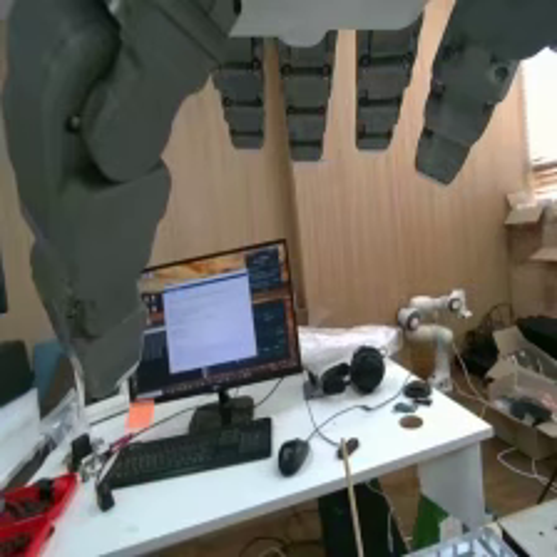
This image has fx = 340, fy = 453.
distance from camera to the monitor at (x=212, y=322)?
105.6 cm

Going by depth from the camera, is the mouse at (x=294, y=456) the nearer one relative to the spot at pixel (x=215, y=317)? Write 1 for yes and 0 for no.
1

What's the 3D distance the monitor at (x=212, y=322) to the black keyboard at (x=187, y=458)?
30.9 cm

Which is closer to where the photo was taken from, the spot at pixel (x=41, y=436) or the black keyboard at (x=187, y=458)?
The black keyboard at (x=187, y=458)

